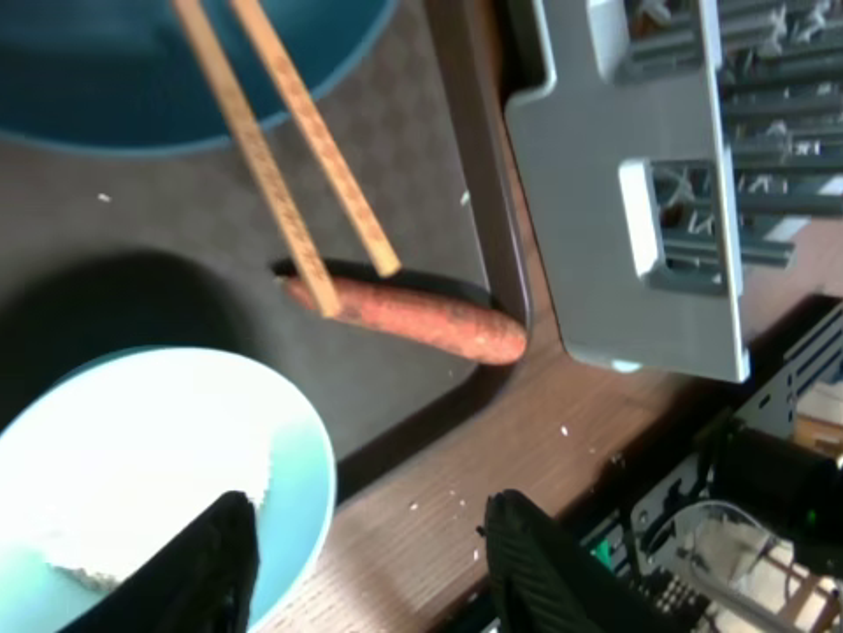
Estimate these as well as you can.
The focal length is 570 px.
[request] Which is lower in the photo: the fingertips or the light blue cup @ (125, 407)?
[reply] The fingertips
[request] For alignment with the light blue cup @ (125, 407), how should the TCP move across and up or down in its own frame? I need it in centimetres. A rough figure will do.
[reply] 9 cm left, 5 cm down
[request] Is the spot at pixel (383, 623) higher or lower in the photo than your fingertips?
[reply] Lower
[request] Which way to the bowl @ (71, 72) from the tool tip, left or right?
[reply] Left
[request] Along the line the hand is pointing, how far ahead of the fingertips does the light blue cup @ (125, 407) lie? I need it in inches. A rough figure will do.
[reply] 4 in
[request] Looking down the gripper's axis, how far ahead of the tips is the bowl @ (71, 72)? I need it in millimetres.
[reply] 127 mm
